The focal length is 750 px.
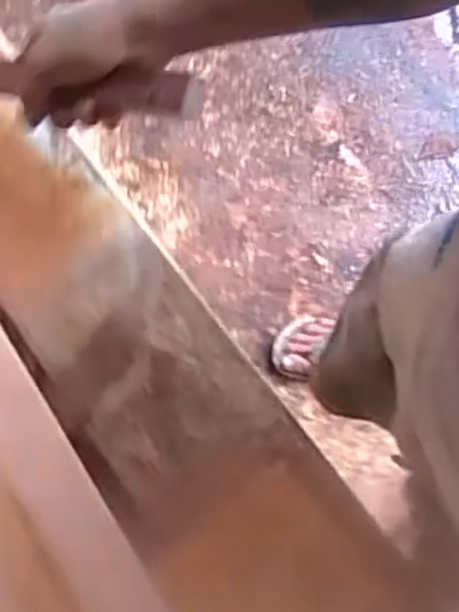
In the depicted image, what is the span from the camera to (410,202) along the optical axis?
1.422 m

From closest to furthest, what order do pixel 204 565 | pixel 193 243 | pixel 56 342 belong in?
1. pixel 204 565
2. pixel 56 342
3. pixel 193 243

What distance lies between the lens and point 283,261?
4.617 ft

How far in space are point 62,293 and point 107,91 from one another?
152 millimetres

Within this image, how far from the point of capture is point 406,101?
145.3 cm

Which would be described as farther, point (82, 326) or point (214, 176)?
point (214, 176)

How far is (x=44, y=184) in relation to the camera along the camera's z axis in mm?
568

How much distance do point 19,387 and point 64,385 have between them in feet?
0.177

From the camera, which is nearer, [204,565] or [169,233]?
[204,565]

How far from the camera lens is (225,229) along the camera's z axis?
140.6cm

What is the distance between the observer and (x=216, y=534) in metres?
0.491

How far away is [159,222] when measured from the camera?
1413 millimetres

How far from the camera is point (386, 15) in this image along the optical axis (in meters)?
0.447

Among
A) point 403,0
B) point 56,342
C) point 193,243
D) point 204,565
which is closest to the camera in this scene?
point 403,0

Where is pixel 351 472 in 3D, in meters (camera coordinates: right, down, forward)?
(0.204, 0.272, 1.318)

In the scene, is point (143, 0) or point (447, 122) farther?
point (447, 122)

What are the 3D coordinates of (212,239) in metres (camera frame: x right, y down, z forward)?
(-0.033, -0.127, 1.397)

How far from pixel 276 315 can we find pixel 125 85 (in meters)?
0.928

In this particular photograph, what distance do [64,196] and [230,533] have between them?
0.878 feet

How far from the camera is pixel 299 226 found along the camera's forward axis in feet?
4.638

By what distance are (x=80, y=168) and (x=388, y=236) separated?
3.072 ft

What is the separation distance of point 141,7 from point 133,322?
221 mm

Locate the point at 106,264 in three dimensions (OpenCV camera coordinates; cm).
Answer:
(-9.1, -3.2, 55.4)
